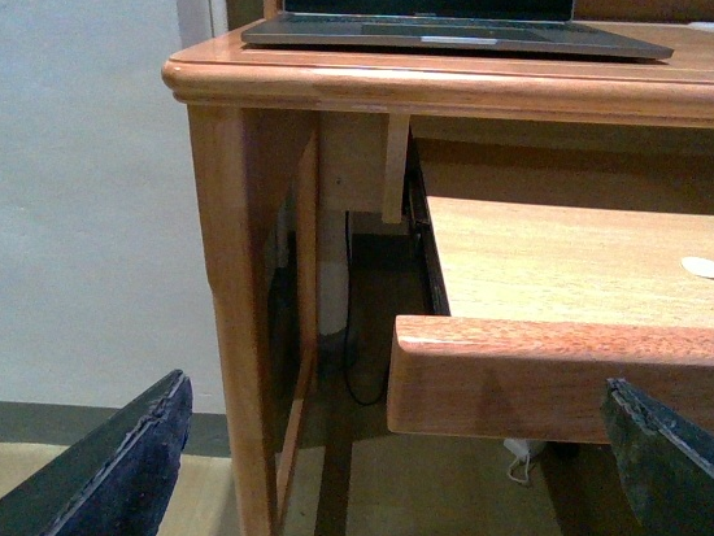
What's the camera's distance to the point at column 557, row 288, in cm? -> 26.5
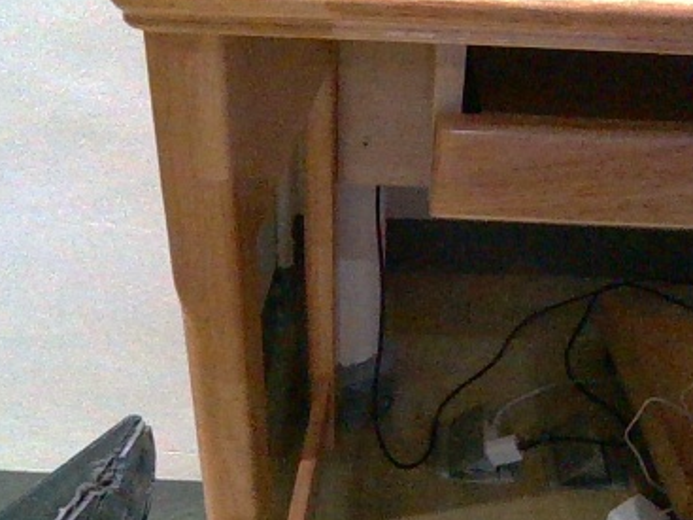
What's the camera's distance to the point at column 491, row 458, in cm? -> 102.6
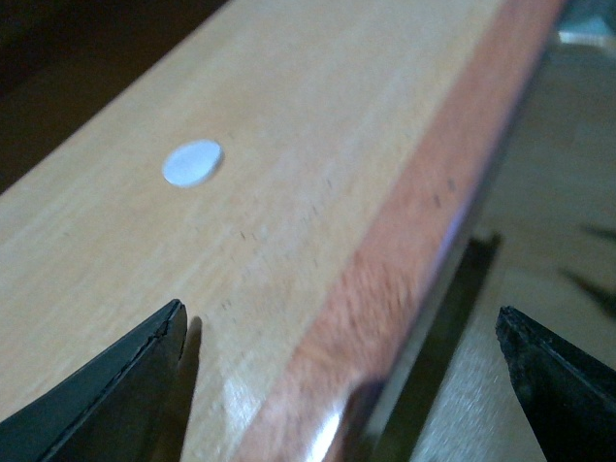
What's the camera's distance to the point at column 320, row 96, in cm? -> 16.9
